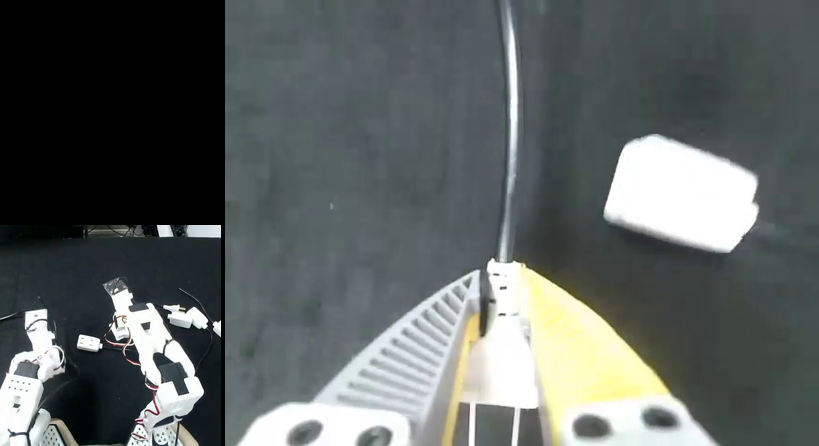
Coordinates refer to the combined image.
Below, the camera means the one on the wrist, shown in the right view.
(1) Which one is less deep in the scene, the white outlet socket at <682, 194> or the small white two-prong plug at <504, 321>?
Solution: small white two-prong plug
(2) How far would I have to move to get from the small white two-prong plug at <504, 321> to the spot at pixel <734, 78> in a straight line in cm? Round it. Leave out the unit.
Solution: 15
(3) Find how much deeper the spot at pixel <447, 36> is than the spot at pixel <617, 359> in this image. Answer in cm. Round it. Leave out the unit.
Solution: 7
